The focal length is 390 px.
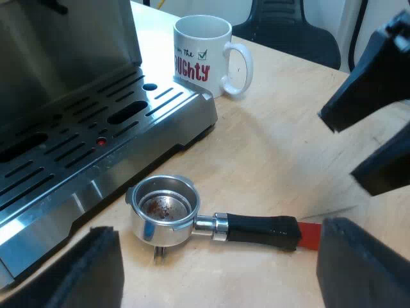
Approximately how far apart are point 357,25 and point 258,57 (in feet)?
2.739

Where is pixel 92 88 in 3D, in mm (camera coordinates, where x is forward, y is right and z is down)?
(475, -144, -91)

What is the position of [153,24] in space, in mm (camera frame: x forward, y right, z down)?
(765, -111, -273)

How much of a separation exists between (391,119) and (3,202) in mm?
496

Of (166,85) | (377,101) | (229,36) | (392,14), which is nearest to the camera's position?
(377,101)

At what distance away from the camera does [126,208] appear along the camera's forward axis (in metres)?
0.411

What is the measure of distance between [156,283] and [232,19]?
4.341ft

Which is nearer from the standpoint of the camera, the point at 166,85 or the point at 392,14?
the point at 166,85

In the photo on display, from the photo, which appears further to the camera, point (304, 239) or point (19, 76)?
point (19, 76)

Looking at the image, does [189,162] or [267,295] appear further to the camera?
[189,162]

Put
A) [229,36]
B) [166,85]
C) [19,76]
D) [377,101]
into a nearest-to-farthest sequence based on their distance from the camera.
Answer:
[377,101]
[19,76]
[166,85]
[229,36]

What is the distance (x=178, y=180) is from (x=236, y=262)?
9.4 centimetres

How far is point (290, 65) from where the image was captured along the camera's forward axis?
2.181 feet

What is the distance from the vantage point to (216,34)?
0.571 meters

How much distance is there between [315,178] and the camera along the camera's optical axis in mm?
458

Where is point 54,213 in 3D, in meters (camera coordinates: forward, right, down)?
(0.341, -0.136, 0.043)

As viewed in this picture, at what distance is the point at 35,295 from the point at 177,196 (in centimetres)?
28.2

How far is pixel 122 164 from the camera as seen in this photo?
0.392m

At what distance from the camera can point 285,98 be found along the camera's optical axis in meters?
0.586

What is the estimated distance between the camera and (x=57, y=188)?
35.1 cm

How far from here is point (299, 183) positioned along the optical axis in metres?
0.450

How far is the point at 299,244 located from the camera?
1.228ft

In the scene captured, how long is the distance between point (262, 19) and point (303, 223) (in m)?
0.916
